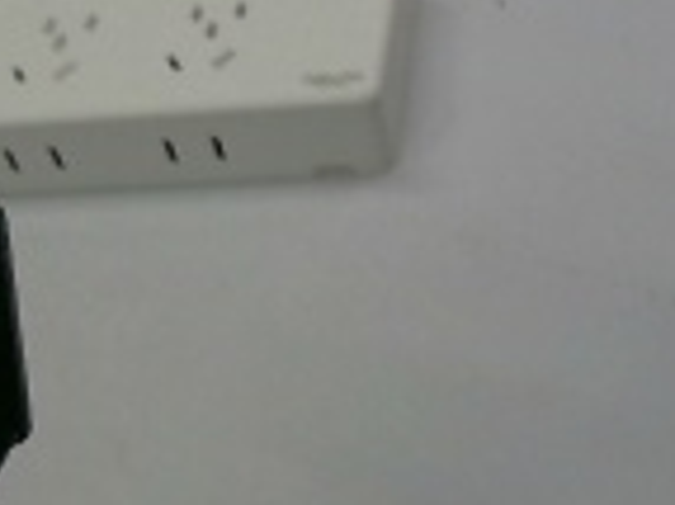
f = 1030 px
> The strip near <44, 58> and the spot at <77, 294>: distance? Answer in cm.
7.3
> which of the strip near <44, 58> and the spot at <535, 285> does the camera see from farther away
strip near <44, 58>
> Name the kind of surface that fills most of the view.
A plain, light grey surface.
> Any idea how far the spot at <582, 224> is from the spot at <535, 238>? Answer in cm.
1.1
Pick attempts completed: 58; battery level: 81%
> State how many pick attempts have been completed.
58 pick attempts have been completed.
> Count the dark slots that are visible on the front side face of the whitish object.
There are four dark slots on that side face.
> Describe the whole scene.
A whitish power strip with slotted outlets on its top and side extends in from the upper left, resting on a plain light grey surface. A dark object, possibly part of the gripper, shows at the left edge. The image is rather blurry, and most of the surface is empty.
